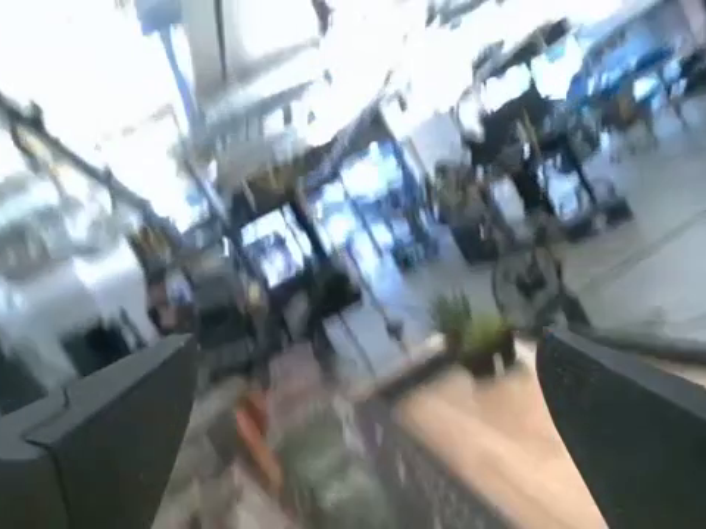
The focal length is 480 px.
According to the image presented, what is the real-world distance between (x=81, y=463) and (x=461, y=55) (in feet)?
16.281

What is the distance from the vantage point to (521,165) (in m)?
4.718

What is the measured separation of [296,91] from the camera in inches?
177.79

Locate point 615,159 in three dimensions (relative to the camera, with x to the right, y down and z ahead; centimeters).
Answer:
(243.6, -97.9, 454.8)

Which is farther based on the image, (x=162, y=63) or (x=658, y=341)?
(x=162, y=63)

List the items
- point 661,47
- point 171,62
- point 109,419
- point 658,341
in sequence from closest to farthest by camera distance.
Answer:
point 109,419 → point 658,341 → point 171,62 → point 661,47

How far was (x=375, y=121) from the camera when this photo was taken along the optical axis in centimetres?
478.2

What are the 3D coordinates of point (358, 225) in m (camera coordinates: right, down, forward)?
(0.046, -0.416, 5.121)

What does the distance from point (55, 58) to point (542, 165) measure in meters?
4.257

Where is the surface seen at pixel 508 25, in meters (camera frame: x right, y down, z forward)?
(1.391, -2.154, 4.356)

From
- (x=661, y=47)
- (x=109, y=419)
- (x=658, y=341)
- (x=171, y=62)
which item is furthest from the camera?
(x=661, y=47)

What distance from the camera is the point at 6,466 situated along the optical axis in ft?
0.161

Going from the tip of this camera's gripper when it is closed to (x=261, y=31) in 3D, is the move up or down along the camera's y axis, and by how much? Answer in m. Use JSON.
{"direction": "up", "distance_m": 1.995}

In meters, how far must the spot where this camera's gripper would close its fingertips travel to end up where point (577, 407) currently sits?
0.043

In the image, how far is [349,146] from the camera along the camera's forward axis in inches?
191.65

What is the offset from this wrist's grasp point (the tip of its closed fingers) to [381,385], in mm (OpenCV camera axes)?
(46, 199, 751)

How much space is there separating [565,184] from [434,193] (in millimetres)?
1239

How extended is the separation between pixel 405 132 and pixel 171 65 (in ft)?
7.396

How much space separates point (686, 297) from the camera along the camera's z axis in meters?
2.538

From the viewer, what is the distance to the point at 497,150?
4717 millimetres

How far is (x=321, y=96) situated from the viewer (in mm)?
4601

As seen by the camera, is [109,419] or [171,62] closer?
[109,419]

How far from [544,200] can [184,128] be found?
136.96 inches

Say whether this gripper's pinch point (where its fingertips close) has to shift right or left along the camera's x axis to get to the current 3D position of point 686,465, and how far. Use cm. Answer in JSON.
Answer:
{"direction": "right", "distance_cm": 4.4}

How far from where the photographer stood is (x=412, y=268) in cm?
523.2

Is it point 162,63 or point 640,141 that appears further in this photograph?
point 640,141

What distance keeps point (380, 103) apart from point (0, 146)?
328.6 cm
